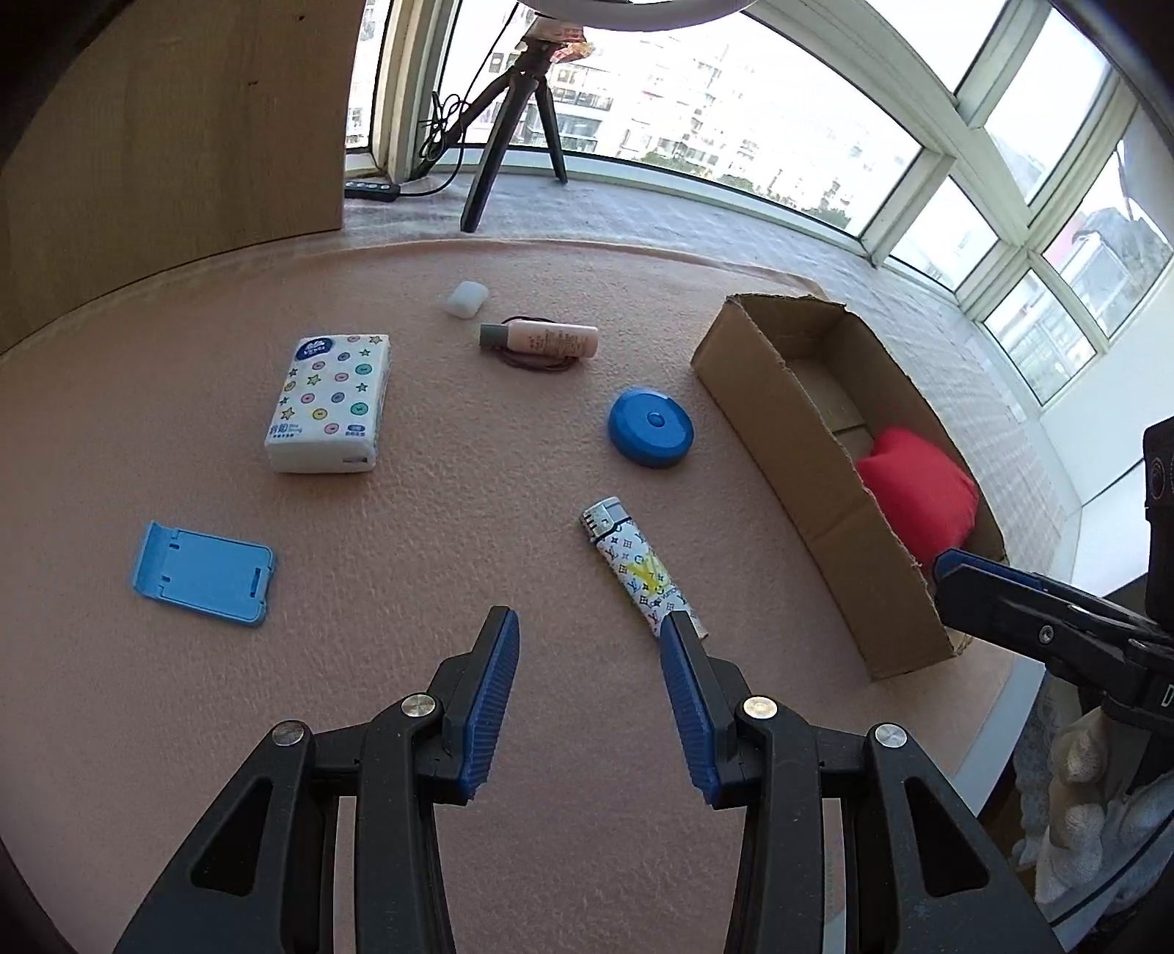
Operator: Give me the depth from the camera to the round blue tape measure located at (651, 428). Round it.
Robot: Approximately 25 centimetres.
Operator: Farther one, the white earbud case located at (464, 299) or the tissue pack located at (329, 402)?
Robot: The white earbud case.
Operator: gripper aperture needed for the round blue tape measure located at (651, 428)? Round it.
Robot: Approximately 5 centimetres.
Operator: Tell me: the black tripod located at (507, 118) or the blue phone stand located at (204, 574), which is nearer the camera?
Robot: The blue phone stand.
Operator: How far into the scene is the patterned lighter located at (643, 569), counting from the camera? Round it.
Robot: Approximately 21 centimetres.
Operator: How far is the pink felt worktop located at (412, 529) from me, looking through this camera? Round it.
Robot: Approximately 19 centimetres.
